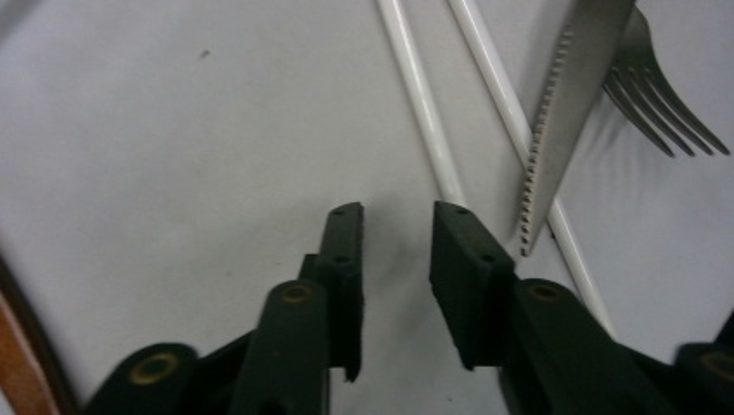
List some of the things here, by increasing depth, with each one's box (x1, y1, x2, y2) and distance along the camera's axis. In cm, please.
1. serrated metal knife: [521, 0, 635, 256]; 11.7 cm
2. white plastic straw: [379, 0, 466, 206]; 12.1 cm
3. white plastic straw: [448, 0, 616, 337]; 12.4 cm
4. metal fork: [604, 7, 731, 157]; 12.4 cm

